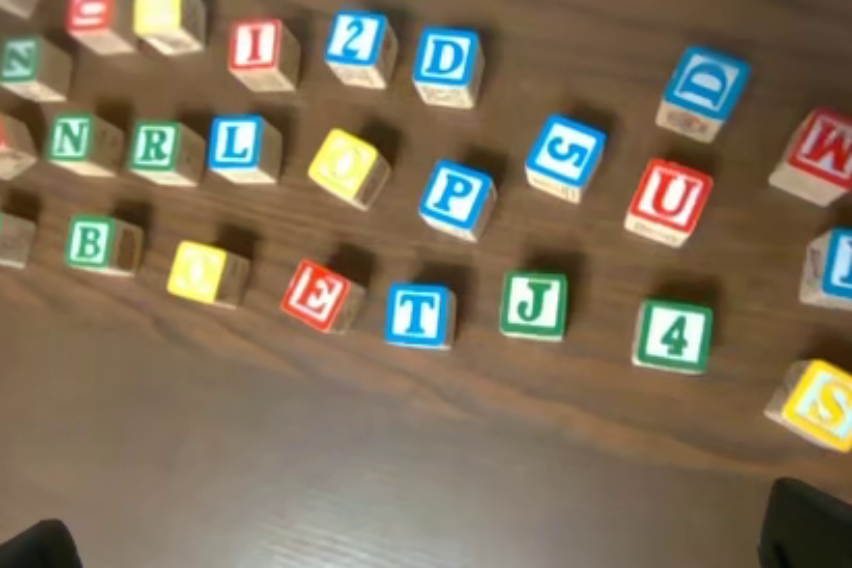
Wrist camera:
If the aim is to nudge the red-lettered cube @ x=674, y=191 so it ends up further from the yellow block @ x=830, y=407, should the gripper contact the red-lettered cube @ x=674, y=191 on its right or left side from the camera's perspective? right
Nudge the yellow block @ x=830, y=407 a little rightward in the picture: are the red-lettered cube @ x=674, y=191 and the yellow block @ x=830, y=407 then further apart or closer together? further apart
After a quarter turn clockwise of the image, which of the yellow block @ x=830, y=407 or the red-lettered cube @ x=674, y=191 lies closer to the left edge? the yellow block
